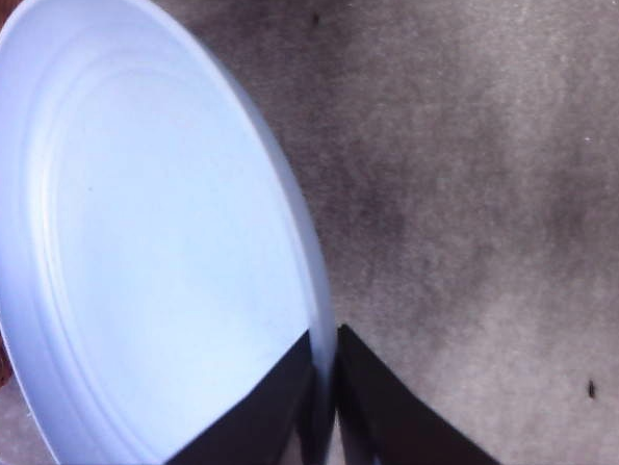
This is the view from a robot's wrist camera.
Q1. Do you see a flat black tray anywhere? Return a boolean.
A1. False

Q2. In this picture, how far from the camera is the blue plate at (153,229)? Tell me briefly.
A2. From the lens, the blue plate at (153,229) is about 17.6 cm away.

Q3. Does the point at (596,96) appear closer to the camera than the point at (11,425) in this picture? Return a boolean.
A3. True

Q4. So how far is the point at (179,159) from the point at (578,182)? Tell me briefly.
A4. The distance separating the point at (179,159) and the point at (578,182) is roughly 12.6 cm.

